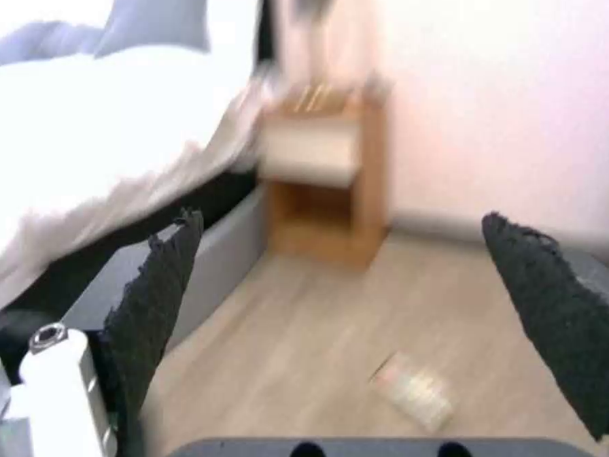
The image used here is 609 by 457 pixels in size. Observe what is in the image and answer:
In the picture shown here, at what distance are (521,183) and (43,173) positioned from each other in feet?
4.462

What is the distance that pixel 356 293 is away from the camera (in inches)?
44.09

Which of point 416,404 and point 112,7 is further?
point 112,7

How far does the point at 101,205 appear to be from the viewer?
2.529 ft

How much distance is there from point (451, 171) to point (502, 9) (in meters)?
0.425

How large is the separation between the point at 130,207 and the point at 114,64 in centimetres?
33.3

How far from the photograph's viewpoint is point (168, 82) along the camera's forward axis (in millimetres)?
920

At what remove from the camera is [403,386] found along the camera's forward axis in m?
0.796

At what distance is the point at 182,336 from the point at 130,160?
16.24 inches

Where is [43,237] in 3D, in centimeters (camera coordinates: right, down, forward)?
(-52.4, 1.4, 66.8)

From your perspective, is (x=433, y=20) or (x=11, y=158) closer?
(x=11, y=158)

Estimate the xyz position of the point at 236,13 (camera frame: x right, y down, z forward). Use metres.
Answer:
(-0.263, -0.628, 1.279)

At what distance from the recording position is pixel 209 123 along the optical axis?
937mm

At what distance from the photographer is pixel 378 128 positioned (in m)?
1.199

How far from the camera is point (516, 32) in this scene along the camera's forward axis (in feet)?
3.344

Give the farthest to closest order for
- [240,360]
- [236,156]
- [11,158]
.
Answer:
[236,156]
[240,360]
[11,158]

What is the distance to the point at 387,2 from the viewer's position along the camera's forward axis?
3.890 feet

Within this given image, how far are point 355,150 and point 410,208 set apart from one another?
432mm

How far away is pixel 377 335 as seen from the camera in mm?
953

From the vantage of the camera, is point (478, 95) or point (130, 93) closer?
point (130, 93)

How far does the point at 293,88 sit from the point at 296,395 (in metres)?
1.014

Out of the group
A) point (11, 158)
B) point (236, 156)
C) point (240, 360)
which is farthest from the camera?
point (236, 156)

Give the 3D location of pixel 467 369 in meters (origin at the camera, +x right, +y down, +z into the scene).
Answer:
(0.415, 0.270, 0.832)
